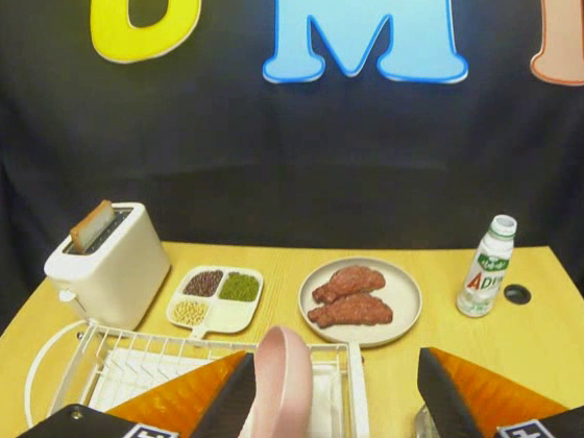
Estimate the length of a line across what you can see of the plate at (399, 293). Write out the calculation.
Physical size ~ 20.6 cm
Edge pixels: (300, 289), (419, 311)
Apparent size = sqrt((419 - 300)**2 + (311 - 289)**2) = 121 px
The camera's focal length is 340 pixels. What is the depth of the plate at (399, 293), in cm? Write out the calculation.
Depth = focal length * physical size / apparent size = 340 * 20.6 / 121 = 57.9 cm
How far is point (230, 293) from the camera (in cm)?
56.5
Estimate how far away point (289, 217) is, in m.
0.704
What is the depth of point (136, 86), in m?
0.548
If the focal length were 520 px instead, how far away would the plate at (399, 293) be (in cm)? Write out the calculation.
Depth = focal length * physical size / apparent size = 520 * 20.6 / 121 = 88.5 cm
